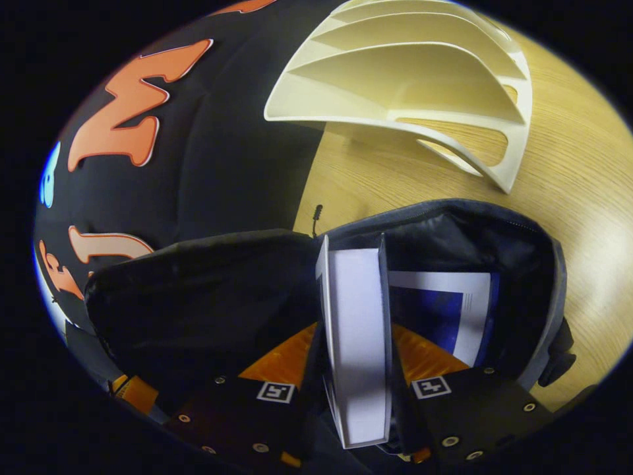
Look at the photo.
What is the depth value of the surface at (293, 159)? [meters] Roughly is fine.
0.52
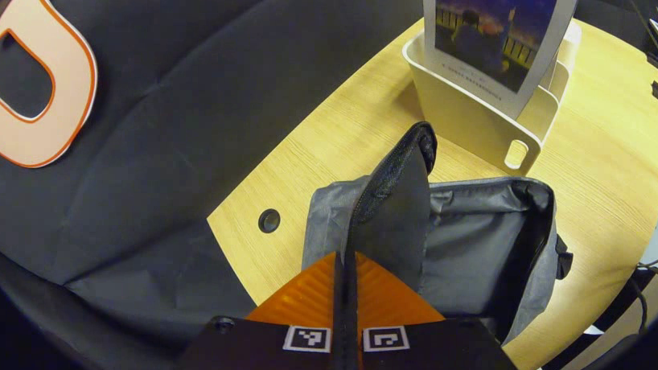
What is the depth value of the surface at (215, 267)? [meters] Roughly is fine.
0.62
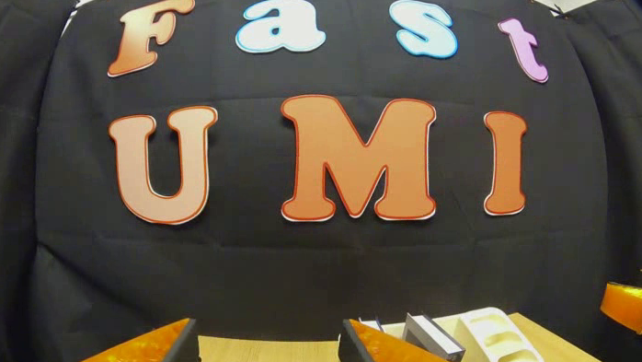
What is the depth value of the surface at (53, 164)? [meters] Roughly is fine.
0.60
